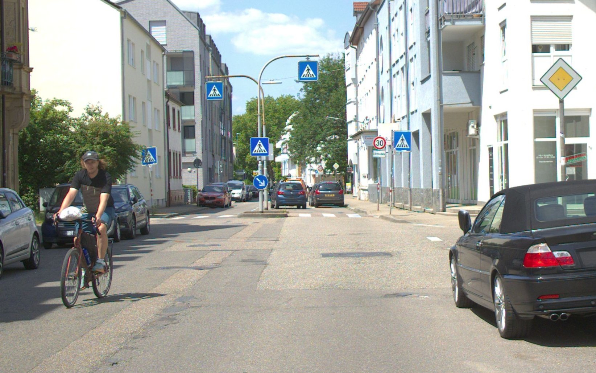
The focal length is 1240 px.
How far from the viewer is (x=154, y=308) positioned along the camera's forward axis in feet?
46.1

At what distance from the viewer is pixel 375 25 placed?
262ft

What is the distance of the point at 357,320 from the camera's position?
13032 mm

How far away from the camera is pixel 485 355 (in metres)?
10.5

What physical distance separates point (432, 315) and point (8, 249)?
8.46 metres

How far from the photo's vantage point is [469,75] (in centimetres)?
4555

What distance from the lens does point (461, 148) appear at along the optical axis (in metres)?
53.0

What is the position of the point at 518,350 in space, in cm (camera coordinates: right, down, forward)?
(191, 141, 1072)

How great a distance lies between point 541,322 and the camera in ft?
36.1

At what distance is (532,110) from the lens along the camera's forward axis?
39.6m

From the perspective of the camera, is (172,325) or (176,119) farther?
(176,119)

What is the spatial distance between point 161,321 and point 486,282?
3347 mm

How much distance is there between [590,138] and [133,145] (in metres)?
22.5

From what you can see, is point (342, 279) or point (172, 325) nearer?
point (172, 325)

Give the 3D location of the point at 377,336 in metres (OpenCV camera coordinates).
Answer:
(0.75, 1.40, 11.68)

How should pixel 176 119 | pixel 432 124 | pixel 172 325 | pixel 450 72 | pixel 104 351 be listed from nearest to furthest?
pixel 104 351
pixel 172 325
pixel 450 72
pixel 432 124
pixel 176 119

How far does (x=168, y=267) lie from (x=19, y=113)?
17.9m

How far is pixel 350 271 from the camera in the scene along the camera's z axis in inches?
759

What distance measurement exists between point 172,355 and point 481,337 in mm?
3044

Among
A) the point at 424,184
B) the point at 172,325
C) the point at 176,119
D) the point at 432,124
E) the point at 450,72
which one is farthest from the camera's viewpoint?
the point at 176,119

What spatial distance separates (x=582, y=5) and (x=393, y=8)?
2795cm

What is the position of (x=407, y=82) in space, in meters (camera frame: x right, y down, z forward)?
(5.28, -4.98, 59.79)

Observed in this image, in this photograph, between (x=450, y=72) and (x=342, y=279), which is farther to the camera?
(x=450, y=72)
